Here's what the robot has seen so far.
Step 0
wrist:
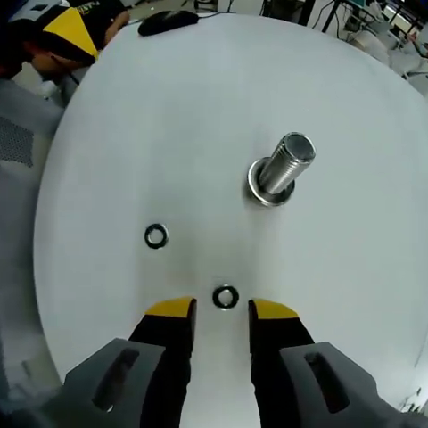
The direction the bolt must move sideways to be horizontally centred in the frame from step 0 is left.
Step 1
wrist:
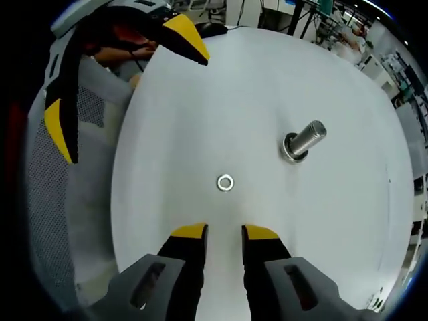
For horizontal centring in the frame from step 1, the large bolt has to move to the left.
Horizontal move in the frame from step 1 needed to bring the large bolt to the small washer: left.
